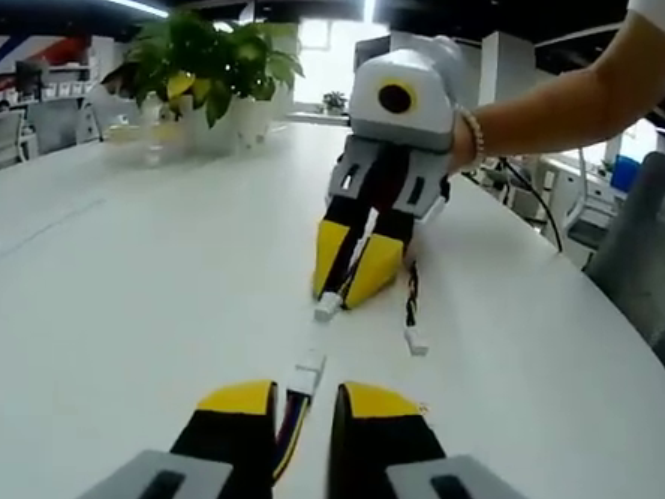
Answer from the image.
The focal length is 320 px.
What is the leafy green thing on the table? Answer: Plant
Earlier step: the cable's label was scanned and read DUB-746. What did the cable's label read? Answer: The cable's label read DUB-746.
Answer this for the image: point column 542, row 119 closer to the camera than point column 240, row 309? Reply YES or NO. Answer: NO.
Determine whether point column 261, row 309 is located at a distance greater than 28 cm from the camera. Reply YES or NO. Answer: NO.
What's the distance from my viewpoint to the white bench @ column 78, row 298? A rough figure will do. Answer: 15 cm.
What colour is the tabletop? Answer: The tabletop is white.
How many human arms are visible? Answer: There is one human arm visible.
